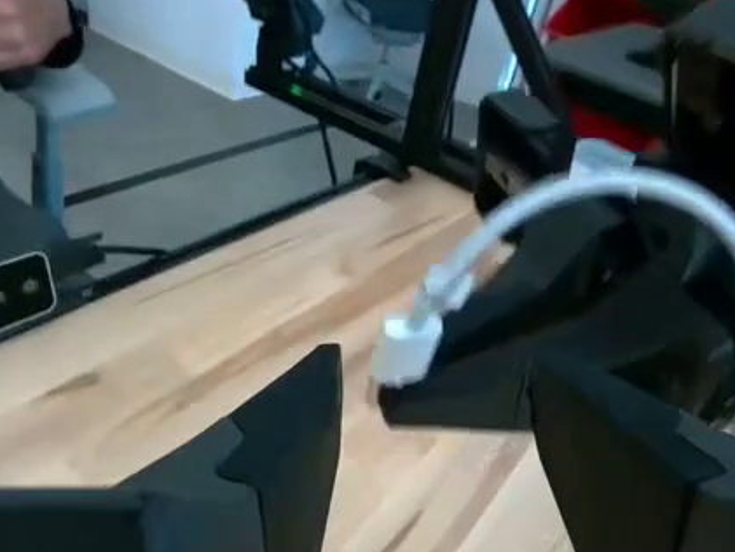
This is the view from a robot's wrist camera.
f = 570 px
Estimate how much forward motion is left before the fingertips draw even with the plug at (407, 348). 3 cm.
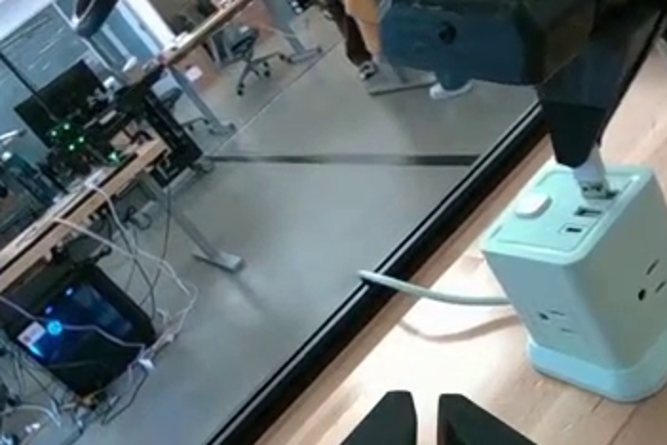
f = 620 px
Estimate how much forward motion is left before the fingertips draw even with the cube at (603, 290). 16 cm.
